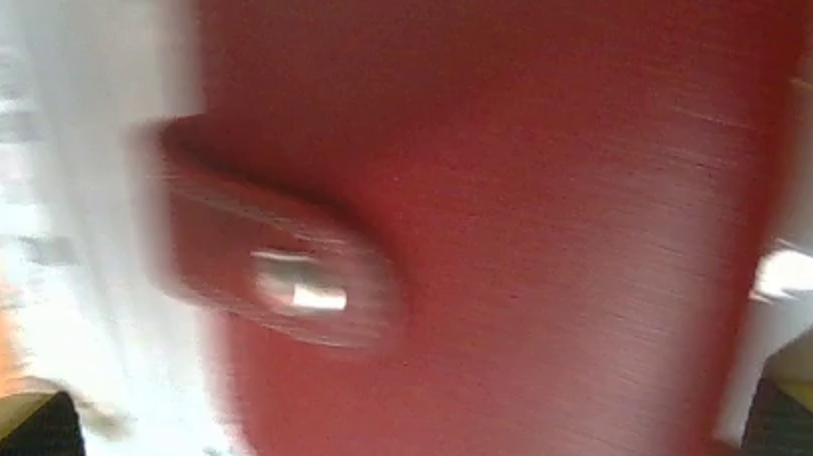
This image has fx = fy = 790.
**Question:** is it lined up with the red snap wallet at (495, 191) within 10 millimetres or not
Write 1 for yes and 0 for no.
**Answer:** 0

